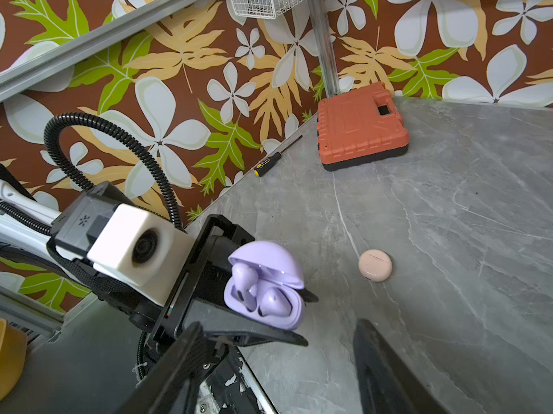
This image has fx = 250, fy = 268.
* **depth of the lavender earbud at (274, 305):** 13.1 centimeters
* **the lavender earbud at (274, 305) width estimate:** 1.7 centimeters
